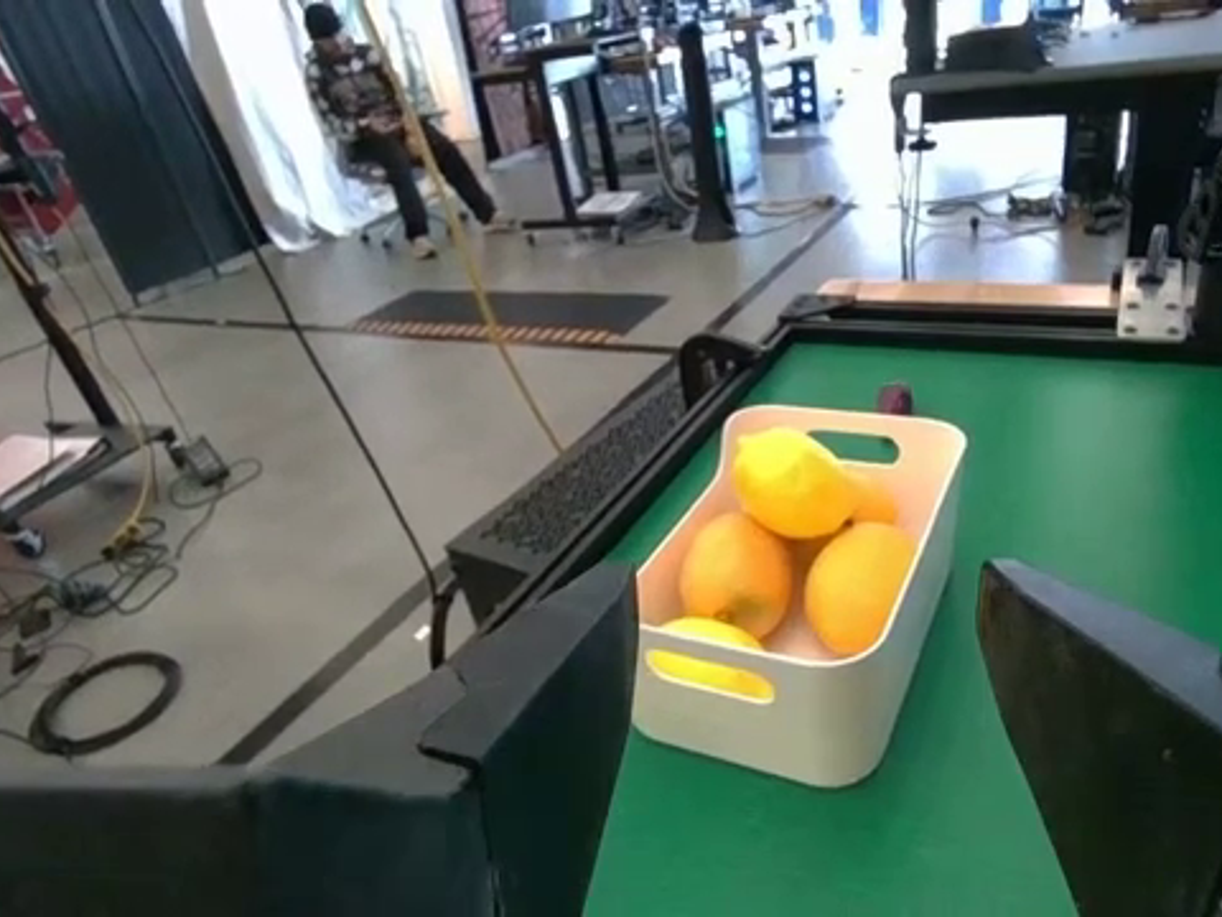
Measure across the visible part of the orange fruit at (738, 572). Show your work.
Real size: about 5.3 cm
Opposite edges: (688, 555), (789, 589)
Size in pixels = sqrt((789 - 688)^2 + (589 - 555)^2) = 107 px
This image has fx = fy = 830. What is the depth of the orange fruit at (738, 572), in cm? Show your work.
Depth = focal length * real size / size in pixels = 830 * 5.3 / 107 = 41.1 cm
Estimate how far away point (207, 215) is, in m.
4.477
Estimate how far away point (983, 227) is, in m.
3.451
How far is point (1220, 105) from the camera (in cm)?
109.3
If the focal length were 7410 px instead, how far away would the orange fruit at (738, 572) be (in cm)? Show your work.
Depth = focal length * real size / size in pixels = 7410 * 5.3 / 107 = 367.0 cm
